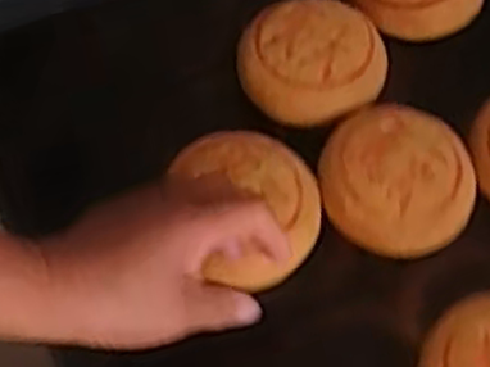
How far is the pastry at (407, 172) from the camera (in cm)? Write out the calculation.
Edge pixels: (318, 181), (476, 181)
Real size ≈ 10.1 cm
Apparent size = 476 - 318 = 158 px
Focal length ≈ 950 px
Distance from the camera = focal length × real size / apparent size = 950 × 10.1 / 158 = 60.7 cm
